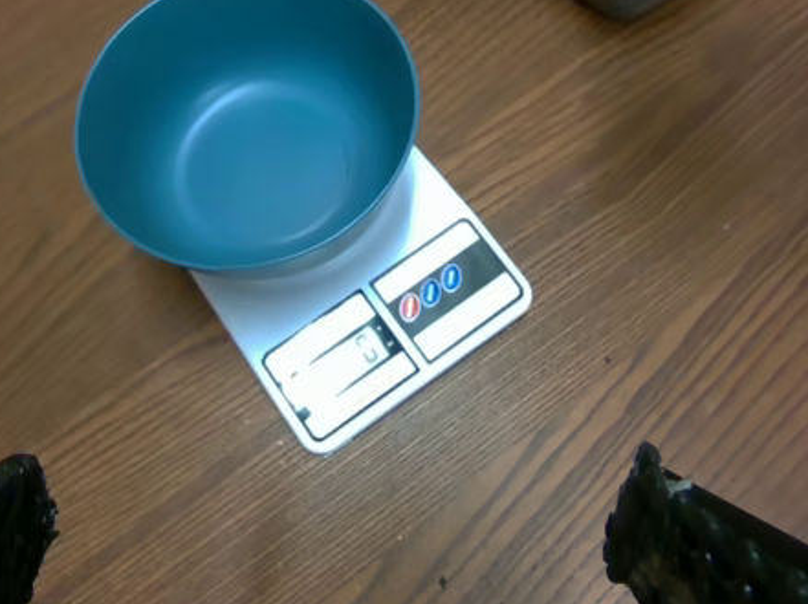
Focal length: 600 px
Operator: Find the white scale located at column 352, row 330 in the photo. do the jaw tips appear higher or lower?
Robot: lower
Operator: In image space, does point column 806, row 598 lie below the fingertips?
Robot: yep
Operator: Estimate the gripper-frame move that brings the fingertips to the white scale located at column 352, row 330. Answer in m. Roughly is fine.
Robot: right 0.01, then down 0.10, then forward 0.21
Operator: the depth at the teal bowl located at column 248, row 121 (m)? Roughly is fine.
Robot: 0.35
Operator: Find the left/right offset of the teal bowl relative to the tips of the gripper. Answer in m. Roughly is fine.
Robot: left 0.06
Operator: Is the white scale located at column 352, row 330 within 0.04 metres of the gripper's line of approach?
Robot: nope
